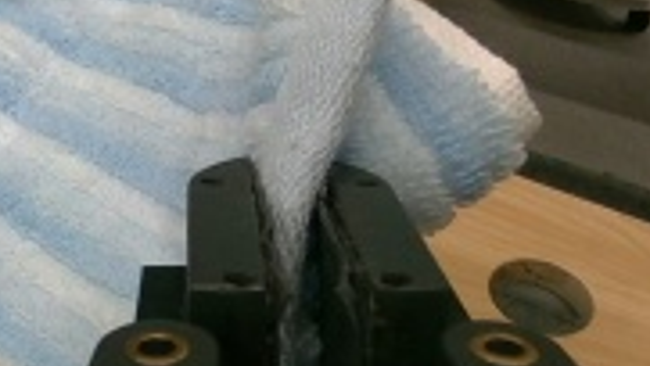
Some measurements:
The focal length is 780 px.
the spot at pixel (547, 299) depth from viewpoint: 39.5 cm
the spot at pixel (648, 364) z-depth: 37.1 cm
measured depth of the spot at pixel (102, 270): 12.6 cm
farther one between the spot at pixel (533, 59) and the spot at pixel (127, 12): The spot at pixel (533, 59)
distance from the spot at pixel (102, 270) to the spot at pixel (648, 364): 31.0 cm
